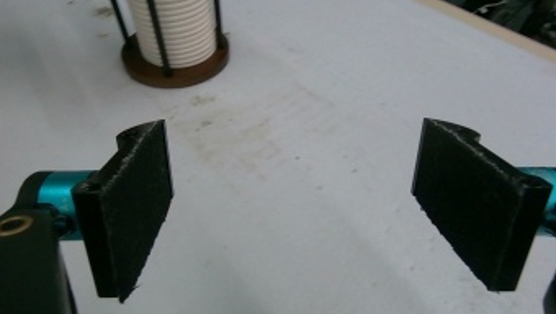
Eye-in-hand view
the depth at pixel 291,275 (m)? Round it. 0.22
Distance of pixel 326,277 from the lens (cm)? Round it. 22
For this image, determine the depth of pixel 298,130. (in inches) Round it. 12
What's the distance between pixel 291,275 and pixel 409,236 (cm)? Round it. 8
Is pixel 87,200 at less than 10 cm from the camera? Yes.
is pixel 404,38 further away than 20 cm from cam Yes.
